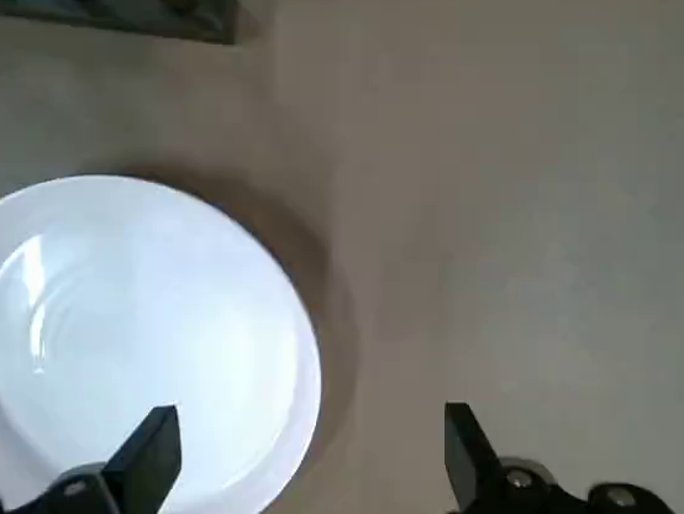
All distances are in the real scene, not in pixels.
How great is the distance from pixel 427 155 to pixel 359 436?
0.142 meters

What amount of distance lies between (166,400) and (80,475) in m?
0.137

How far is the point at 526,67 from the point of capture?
7.91 inches

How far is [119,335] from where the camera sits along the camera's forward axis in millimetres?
231

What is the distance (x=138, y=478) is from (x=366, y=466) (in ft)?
0.499

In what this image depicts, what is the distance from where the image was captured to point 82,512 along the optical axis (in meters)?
0.092

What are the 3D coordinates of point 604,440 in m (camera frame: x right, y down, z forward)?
(0.132, 0.092, 0.240)

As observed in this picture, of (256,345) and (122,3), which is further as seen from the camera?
(256,345)

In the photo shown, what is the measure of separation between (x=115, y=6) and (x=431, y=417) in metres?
0.228

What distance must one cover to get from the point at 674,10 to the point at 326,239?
0.175 m

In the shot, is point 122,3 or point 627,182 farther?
point 627,182

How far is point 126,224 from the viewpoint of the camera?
0.717 feet

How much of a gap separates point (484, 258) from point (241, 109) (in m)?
0.128

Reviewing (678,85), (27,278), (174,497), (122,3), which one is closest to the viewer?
(122,3)

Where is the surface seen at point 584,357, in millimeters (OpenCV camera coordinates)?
(117, 48, 230)

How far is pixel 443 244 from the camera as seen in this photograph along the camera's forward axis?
0.219 m

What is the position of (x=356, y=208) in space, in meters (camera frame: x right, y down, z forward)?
(0.006, -0.022, 0.216)

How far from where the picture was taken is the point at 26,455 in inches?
9.70

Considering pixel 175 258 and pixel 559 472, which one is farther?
pixel 559 472

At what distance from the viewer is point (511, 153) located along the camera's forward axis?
209 millimetres

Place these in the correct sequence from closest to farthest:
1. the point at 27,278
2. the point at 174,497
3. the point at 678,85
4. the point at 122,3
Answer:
the point at 122,3 < the point at 678,85 < the point at 27,278 < the point at 174,497

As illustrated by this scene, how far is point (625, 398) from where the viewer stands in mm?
235

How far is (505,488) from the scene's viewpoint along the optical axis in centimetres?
9.6
